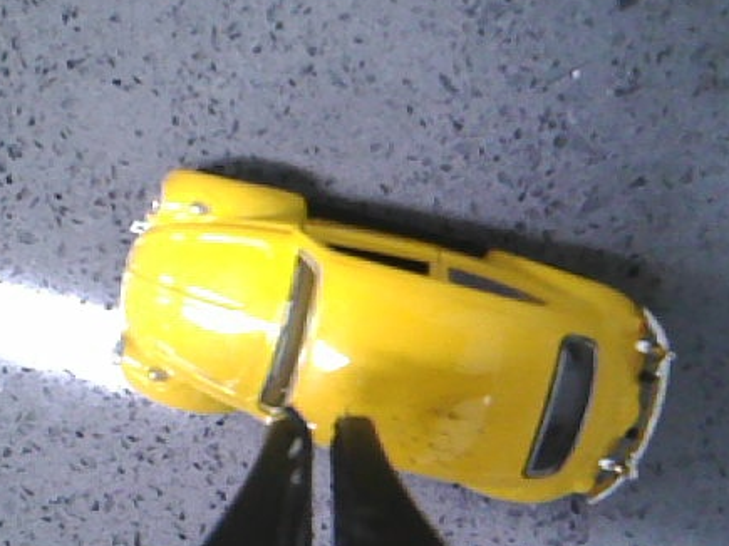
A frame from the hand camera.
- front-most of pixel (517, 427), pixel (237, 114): Pixel (517, 427)
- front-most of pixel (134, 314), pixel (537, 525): Pixel (134, 314)
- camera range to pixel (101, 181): 17.9cm
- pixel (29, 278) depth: 18.0cm
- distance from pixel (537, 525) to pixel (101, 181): 12.2cm
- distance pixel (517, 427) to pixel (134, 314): 7.5cm
